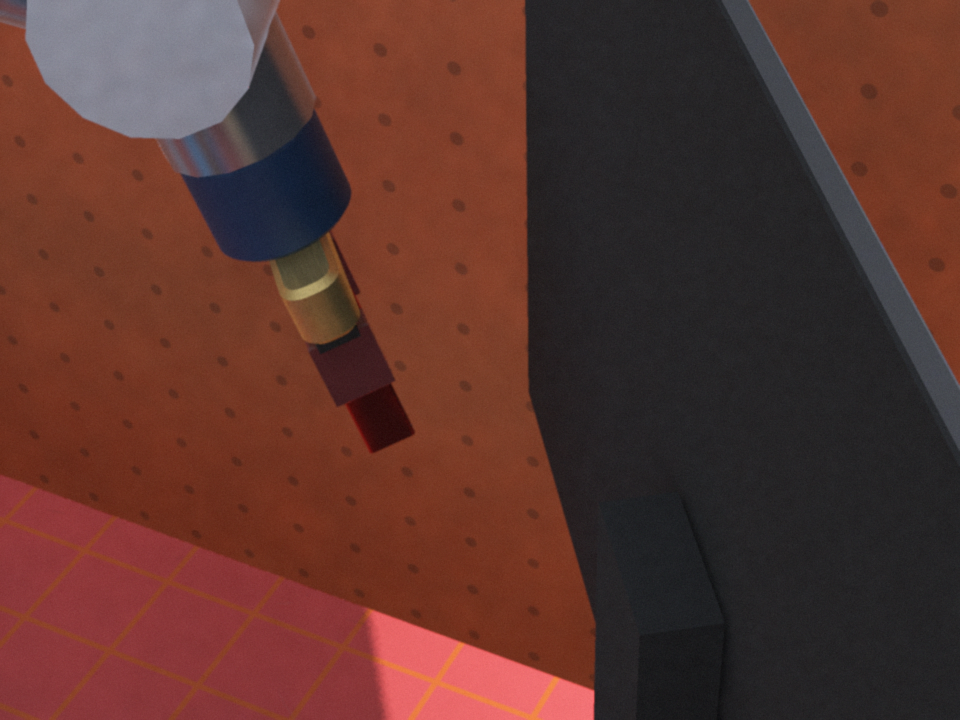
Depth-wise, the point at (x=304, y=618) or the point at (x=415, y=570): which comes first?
The point at (x=304, y=618)
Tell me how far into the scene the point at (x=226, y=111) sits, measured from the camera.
28.9 in
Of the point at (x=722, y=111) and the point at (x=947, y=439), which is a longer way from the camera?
The point at (x=722, y=111)
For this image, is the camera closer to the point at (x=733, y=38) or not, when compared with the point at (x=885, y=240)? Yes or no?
Yes
